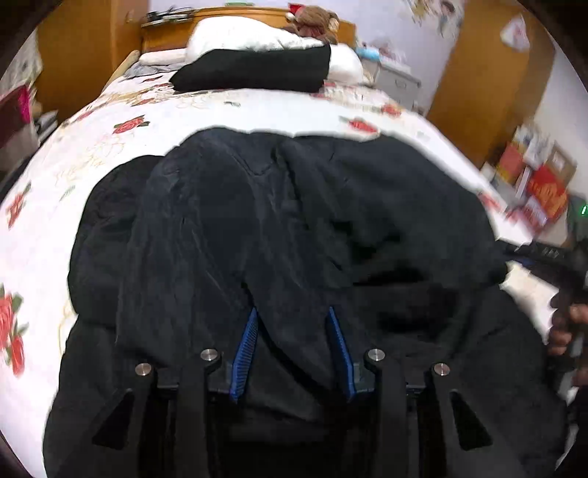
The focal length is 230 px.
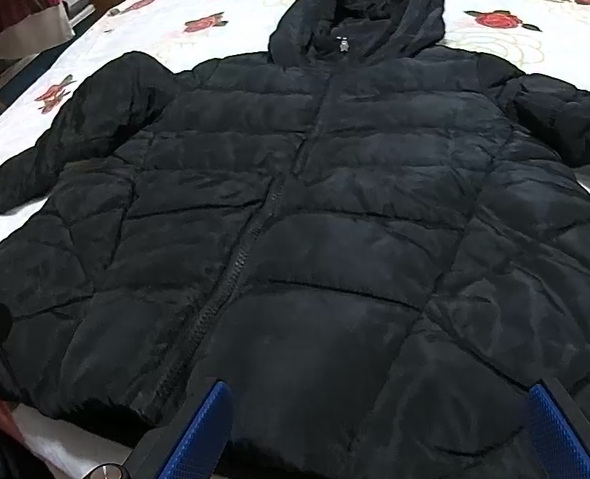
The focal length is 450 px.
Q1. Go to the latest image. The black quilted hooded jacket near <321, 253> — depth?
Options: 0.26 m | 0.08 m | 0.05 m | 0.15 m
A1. 0.26 m

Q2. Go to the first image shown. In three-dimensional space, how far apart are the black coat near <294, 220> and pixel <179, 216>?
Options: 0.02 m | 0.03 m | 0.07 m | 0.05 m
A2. 0.07 m

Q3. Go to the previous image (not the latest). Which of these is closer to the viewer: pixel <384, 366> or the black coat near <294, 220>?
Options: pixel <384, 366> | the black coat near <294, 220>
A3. pixel <384, 366>

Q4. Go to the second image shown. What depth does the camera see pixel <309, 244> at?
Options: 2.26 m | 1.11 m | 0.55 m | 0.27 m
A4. 0.27 m

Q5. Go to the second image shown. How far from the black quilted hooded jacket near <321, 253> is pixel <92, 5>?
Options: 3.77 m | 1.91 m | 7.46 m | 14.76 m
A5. 1.91 m

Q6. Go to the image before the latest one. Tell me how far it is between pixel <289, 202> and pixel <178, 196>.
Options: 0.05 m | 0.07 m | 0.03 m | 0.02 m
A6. 0.07 m

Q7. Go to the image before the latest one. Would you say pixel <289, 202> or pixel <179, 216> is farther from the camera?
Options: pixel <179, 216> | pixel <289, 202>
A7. pixel <289, 202>

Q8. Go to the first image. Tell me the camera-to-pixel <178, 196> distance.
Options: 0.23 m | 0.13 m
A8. 0.13 m

